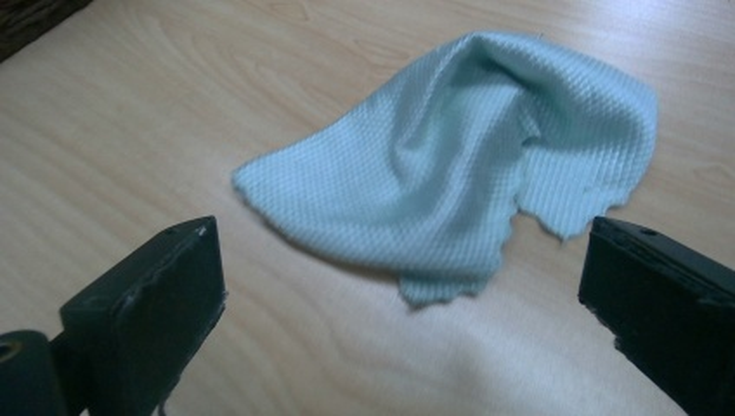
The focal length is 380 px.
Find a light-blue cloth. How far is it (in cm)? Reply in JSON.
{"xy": [507, 127], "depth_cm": 17.9}
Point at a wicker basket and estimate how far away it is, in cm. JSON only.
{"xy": [26, 21], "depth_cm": 24.1}
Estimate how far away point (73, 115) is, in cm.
21.4
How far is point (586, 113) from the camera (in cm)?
18.0
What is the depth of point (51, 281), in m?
0.169
